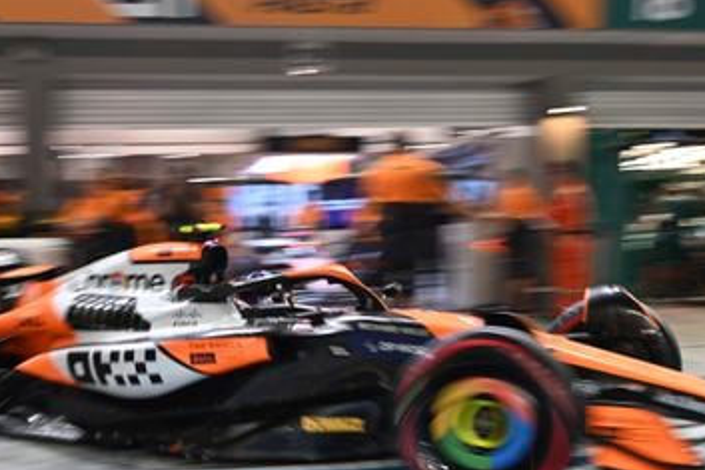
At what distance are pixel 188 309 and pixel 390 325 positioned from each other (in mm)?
1107

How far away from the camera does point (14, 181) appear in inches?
399

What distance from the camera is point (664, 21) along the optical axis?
1027 cm

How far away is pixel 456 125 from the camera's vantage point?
11.1 m

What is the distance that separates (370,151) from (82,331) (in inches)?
249

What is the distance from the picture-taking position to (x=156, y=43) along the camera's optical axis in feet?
33.0

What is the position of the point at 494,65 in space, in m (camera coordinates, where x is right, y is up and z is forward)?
(1.54, 1.83, 10.57)

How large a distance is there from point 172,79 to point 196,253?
5674 millimetres

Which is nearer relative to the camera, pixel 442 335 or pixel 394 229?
pixel 442 335

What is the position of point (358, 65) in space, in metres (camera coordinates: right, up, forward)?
(0.07, 1.80, 10.43)

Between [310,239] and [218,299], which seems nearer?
[218,299]

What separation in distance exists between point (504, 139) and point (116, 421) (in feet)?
24.3

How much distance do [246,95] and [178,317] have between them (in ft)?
19.9

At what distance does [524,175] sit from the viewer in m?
11.0

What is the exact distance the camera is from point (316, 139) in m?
10.9

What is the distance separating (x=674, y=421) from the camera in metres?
3.80

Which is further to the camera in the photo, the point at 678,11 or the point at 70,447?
the point at 678,11

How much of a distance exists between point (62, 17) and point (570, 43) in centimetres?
527

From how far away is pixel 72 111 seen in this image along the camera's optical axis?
402 inches

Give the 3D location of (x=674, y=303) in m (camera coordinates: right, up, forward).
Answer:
(3.70, -0.78, 11.11)

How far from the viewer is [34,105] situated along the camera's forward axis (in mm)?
9934
